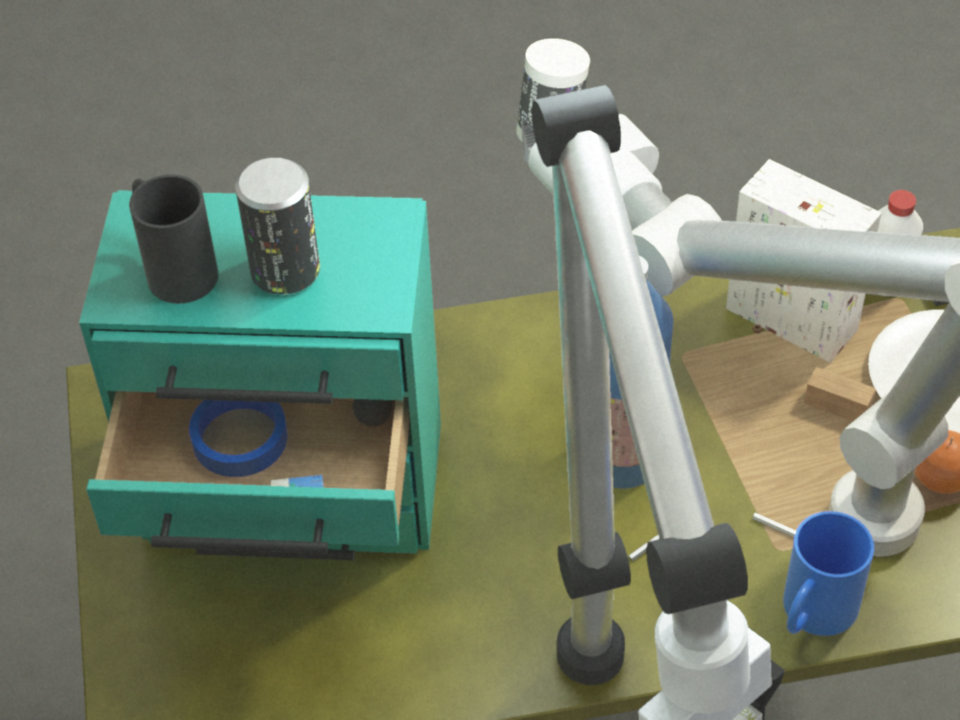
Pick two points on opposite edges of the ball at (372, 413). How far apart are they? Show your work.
Physical size ≈ 3.6 cm
Endpoints: (354, 413), (391, 413)
Size in the image = 391 − 354 = 37 px
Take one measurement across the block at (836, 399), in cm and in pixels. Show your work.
Physical size ≈ 4.3 cm
Endpoints: (832, 413), (845, 378)
Size in the image = √((845 − 832)² + (413 − 378)²) = 37 px
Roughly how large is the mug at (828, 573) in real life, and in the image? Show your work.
Physical size ≈ 13.0 cm
Endpoints: (817, 634), (840, 512)
Size in the image = √((840 − 817)² + (634 − 512)²) = 124 px
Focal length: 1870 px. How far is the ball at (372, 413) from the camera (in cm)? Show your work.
Depth = focal length × physical size / size in the image = 1870 × 3.6 / 37 = 181.9 cm
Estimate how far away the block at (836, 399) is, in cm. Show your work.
Depth = focal length × physical size / size in the image = 1870 × 4.3 / 37 = 217.3 cm
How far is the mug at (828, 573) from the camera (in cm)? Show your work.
Depth = focal length × physical size / size in the image = 1870 × 13.0 / 124 = 196.0 cm
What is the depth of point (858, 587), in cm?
186.0
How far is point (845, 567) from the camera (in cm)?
193.5
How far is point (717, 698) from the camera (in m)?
1.361
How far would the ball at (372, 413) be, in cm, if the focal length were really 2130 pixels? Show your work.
Depth = focal length × physical size / size in the image = 2130 × 3.6 / 37 = 207.2 cm
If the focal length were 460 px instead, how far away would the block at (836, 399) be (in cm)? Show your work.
Depth = focal length × physical size / size in the image = 460 × 4.3 / 37 = 53.5 cm
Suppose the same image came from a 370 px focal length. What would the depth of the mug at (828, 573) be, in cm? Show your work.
Depth = focal length × physical size / size in the image = 370 × 13.0 / 124 = 38.8 cm
